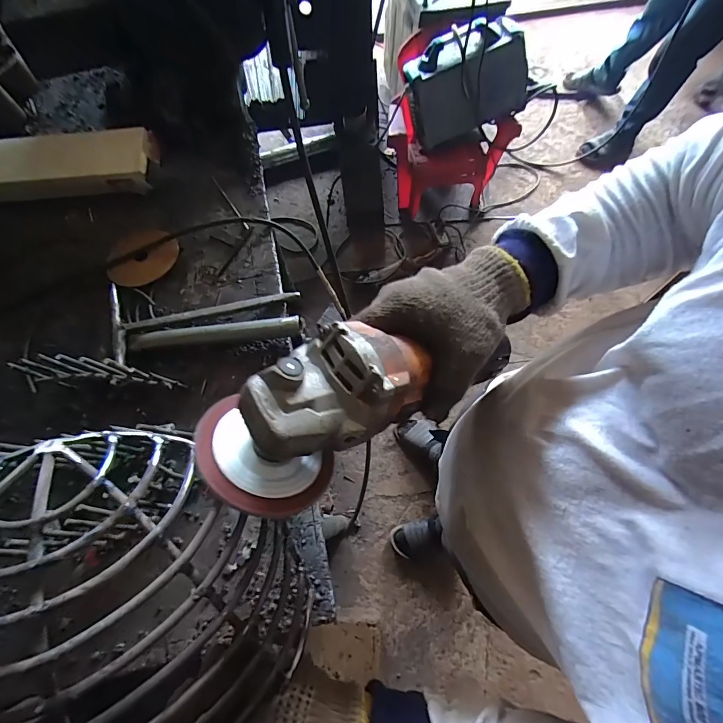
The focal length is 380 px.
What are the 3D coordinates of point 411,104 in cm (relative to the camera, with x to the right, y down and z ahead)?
(17.2, -87.9, 130.5)

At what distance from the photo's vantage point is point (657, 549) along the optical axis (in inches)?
7.80

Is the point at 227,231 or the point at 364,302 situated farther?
the point at 364,302

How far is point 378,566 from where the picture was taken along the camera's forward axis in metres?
1.164

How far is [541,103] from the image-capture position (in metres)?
1.715

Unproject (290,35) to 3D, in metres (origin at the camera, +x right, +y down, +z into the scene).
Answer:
(-0.103, -0.471, 0.551)

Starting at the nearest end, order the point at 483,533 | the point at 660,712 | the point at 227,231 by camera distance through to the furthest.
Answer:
the point at 660,712
the point at 483,533
the point at 227,231

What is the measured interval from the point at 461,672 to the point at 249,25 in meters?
1.504

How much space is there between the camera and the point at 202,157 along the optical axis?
560 mm

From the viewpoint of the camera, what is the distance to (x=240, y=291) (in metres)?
0.485

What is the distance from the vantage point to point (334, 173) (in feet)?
5.235

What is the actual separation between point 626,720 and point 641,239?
0.306 metres

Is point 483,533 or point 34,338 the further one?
point 34,338

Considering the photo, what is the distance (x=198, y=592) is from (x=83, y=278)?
46.6 cm

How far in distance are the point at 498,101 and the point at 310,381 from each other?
1.507 m

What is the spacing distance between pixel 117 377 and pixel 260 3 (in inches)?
20.63

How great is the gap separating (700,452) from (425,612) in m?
1.166

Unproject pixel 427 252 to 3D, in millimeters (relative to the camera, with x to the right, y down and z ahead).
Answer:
(255, -423, 1481)

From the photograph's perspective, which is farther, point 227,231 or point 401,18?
point 401,18

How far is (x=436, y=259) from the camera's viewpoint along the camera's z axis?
151.5cm

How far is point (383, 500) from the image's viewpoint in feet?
4.028

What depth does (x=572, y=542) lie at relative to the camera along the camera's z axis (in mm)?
244

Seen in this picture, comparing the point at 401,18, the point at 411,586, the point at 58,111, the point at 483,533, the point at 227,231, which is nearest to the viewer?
the point at 483,533
